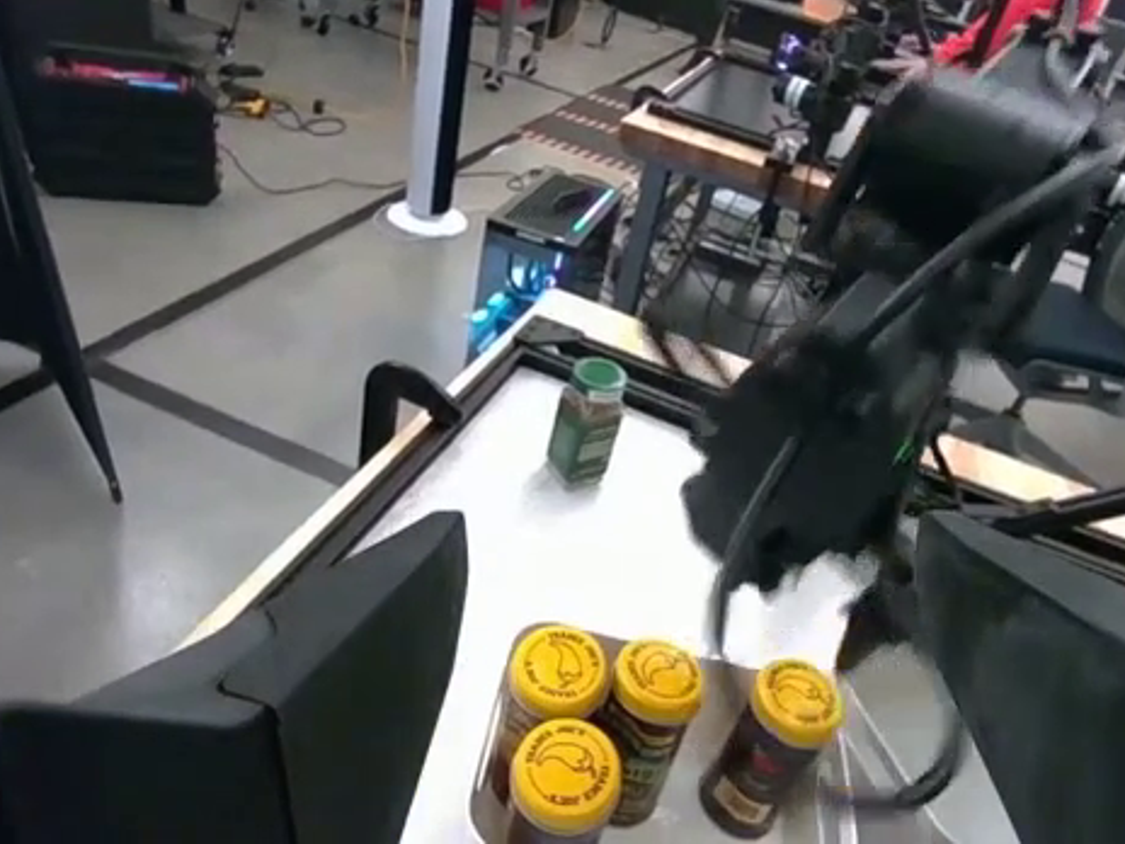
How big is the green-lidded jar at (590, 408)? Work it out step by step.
Actual span ~ 11.6 cm
Opposite edges: (570, 486), (604, 359)
Span in the image = sqrt((604 - 570)**2 + (486 - 359)**2) = 131 px
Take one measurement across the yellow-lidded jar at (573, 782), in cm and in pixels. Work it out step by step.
Actual span ~ 4.9 cm
Opposite edges: (510, 782), (619, 782)
Span in the image = 619 - 510 = 109 px
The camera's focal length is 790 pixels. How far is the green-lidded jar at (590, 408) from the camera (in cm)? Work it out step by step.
Depth = focal length * actual span / span in the image = 790 * 11.6 / 131 = 70.0 cm
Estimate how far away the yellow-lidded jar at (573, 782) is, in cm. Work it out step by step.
Depth = focal length * actual span / span in the image = 790 * 4.9 / 109 = 35.5 cm
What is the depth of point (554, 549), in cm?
62.2
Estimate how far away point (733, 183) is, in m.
1.729
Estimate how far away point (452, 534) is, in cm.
9.7
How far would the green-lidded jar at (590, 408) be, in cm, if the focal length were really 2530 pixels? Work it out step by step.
Depth = focal length * actual span / span in the image = 2530 * 11.6 / 131 = 224.0 cm
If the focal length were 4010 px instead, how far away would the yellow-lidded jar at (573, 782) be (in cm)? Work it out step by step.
Depth = focal length * actual span / span in the image = 4010 * 4.9 / 109 = 180.3 cm
